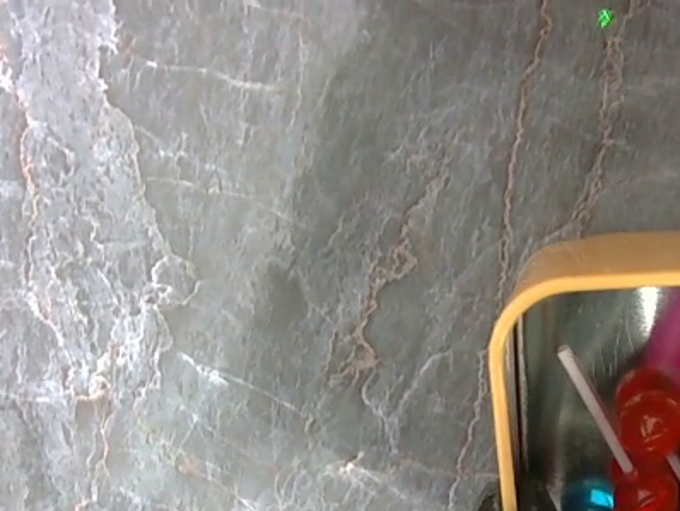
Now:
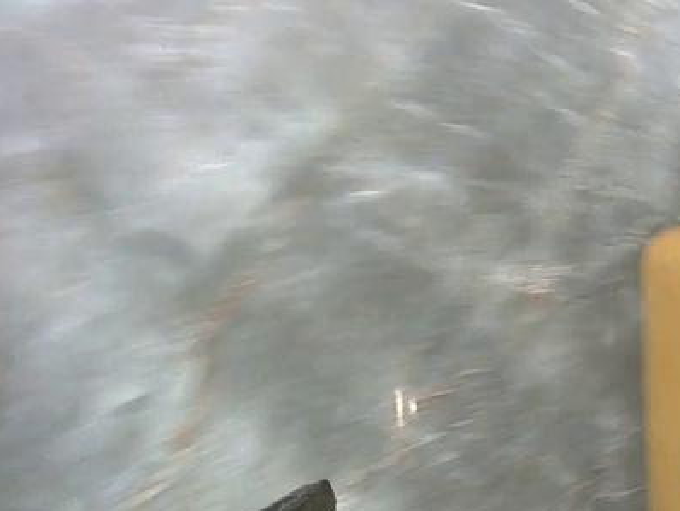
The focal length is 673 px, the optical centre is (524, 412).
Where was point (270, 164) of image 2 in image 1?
out of view
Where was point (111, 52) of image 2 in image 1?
out of view
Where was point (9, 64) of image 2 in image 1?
out of view
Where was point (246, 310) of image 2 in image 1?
out of view
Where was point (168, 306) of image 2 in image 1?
out of view
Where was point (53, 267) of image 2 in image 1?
out of view
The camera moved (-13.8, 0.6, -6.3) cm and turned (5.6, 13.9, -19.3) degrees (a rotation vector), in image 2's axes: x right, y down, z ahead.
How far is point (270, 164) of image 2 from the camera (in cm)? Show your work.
In image 1: out of view, so can't triangulate
Depth ≈ 18.1 cm
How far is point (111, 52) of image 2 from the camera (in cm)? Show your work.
In image 1: out of view, so can't triangulate
Depth ≈ 17.2 cm
